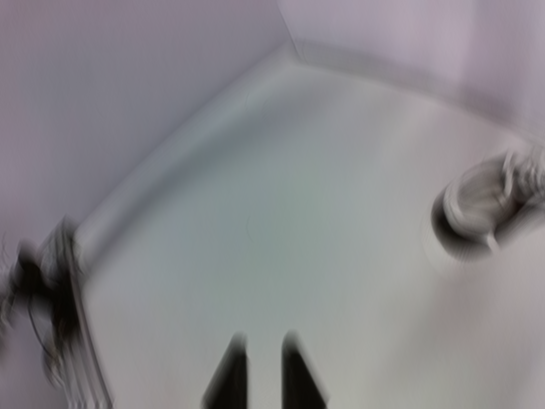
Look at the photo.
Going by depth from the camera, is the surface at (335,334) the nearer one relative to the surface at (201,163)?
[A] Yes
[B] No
A
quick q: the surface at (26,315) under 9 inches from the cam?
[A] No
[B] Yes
A
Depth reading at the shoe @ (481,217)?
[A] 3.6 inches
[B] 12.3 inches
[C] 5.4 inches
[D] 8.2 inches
D
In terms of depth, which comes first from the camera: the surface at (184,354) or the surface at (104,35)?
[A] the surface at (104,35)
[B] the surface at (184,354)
B
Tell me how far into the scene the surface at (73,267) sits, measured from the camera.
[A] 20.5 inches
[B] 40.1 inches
A
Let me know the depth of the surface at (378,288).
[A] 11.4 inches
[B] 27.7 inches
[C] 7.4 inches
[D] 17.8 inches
A
